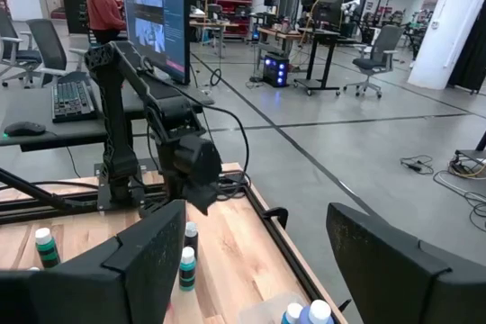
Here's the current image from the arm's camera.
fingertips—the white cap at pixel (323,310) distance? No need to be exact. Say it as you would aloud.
Thirty-eight centimetres
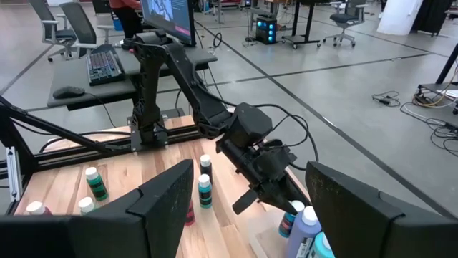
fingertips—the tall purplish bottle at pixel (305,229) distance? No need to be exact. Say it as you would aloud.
Thirty-seven centimetres
